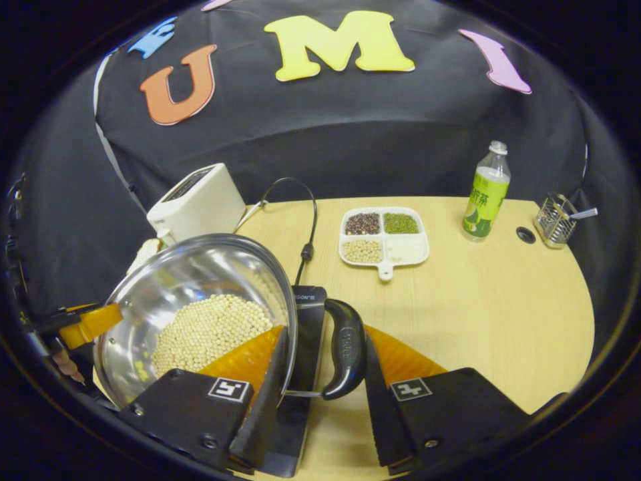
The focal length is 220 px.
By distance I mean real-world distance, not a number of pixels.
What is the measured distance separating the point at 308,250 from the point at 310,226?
9.1 cm

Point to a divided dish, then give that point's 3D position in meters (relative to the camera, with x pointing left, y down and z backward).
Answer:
(385, 235), at (-0.118, -0.011, -0.376)

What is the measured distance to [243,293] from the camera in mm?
220

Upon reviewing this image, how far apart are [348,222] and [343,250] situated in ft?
0.281

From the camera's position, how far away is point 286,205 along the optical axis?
54.0cm

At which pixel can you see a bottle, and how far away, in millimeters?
(486, 192), 265 millimeters

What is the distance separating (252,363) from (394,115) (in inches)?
23.35

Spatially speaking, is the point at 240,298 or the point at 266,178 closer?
the point at 240,298

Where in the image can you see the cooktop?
(305, 333)

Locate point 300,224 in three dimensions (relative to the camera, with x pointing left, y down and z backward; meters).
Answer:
(0.045, -0.039, -0.466)

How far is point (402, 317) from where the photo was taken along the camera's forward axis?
270 millimetres

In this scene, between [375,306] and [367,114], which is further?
[367,114]

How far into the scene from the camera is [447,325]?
9.53 inches

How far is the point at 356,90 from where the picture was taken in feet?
1.320

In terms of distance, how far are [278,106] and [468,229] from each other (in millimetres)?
551

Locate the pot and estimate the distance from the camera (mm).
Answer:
(191,280), 227 mm

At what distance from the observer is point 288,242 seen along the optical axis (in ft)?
1.402

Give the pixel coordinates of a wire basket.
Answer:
[552,220]

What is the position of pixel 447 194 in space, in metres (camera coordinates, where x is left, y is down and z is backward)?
(-0.389, -0.161, -0.560)

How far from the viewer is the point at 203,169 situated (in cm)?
43.7

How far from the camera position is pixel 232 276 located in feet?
0.731
